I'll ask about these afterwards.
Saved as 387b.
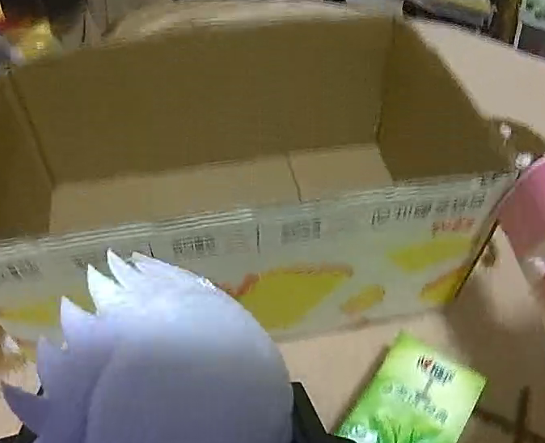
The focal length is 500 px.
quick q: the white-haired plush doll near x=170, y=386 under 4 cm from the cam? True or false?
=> False.
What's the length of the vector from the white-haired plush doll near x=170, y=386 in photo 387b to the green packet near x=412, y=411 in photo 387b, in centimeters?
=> 18.1 cm.
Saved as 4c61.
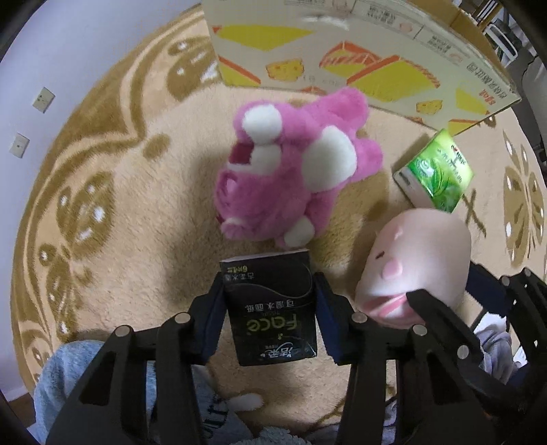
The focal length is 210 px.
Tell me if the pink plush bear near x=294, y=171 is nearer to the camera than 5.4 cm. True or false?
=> False.
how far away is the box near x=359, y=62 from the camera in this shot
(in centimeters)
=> 10.7 cm.
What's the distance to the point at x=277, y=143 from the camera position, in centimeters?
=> 9.9 cm.
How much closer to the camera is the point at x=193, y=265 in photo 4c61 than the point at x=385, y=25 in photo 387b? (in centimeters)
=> 16.7 cm.
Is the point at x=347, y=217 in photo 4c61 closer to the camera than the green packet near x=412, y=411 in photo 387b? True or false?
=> True.
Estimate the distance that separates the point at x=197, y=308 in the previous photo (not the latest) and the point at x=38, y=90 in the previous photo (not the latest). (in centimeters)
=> 25.6 cm.
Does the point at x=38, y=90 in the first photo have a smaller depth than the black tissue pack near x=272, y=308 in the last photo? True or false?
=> False.
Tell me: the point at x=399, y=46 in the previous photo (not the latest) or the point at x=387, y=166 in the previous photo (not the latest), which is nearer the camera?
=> The point at x=399, y=46 in the previous photo (not the latest).
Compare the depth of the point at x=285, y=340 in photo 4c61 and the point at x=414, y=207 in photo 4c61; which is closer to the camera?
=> The point at x=285, y=340 in photo 4c61.
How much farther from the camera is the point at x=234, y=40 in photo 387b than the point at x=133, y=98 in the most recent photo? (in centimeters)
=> 13.2 cm.
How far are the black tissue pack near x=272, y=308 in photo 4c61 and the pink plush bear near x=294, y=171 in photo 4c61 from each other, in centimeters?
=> 7.0 cm.
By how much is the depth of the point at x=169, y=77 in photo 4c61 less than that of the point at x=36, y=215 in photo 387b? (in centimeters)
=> 13.1 cm.
